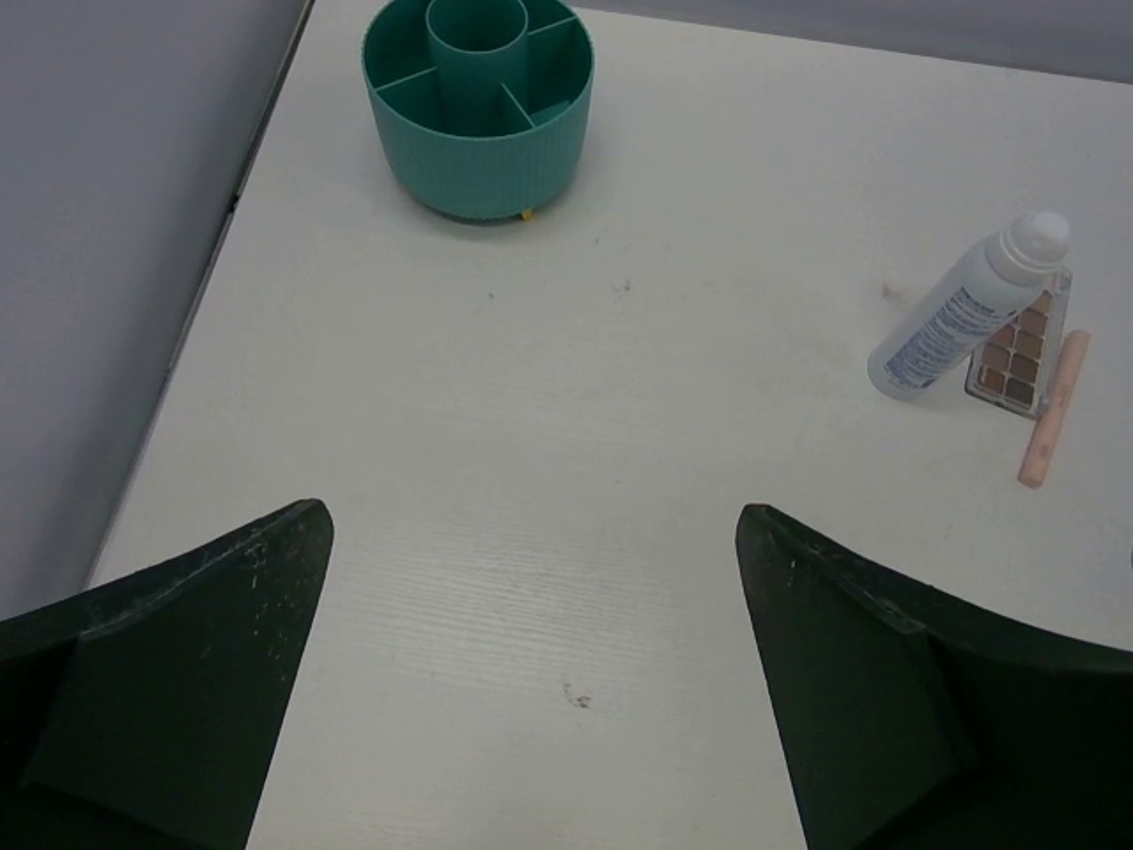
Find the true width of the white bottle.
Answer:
Roughly 4.1 centimetres
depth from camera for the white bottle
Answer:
Roughly 34.4 centimetres
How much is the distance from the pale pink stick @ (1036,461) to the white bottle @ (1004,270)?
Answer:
Roughly 16.4 centimetres
